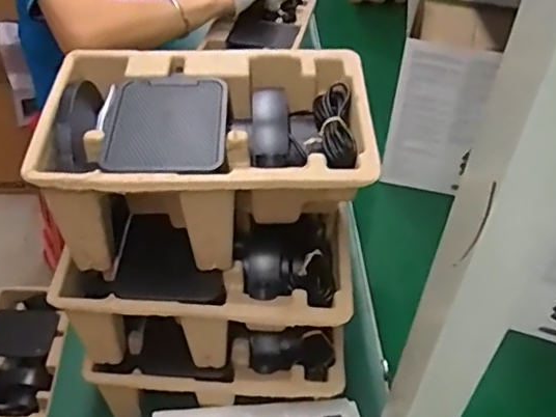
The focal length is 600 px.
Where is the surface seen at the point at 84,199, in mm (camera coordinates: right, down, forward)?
(-128, -6, 398)

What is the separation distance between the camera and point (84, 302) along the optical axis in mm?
442

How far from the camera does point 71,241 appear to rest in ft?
1.400

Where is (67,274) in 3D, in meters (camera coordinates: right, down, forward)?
(-0.162, 0.051, 0.464)

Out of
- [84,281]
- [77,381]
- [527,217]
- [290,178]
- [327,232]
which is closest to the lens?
[527,217]

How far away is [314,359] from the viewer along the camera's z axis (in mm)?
542

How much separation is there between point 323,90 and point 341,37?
2.931ft

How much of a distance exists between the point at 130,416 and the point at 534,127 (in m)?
0.487

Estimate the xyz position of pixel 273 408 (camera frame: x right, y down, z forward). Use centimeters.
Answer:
(-0.4, 18.3, 55.3)

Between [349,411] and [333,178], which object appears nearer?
[333,178]

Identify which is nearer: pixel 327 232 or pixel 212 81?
pixel 212 81

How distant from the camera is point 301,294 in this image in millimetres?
454

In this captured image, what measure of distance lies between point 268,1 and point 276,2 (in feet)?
0.063

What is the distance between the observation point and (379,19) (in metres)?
1.269

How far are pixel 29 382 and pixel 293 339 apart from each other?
48.3 centimetres

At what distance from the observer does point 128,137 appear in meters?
0.415

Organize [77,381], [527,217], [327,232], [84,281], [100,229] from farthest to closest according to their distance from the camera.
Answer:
[77,381], [327,232], [84,281], [100,229], [527,217]

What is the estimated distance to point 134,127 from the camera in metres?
0.421

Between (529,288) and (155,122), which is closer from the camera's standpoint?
(155,122)

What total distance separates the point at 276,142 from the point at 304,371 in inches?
8.39

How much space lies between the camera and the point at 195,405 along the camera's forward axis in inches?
21.73

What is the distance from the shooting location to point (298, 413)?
54.6 centimetres

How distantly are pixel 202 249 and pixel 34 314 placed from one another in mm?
605
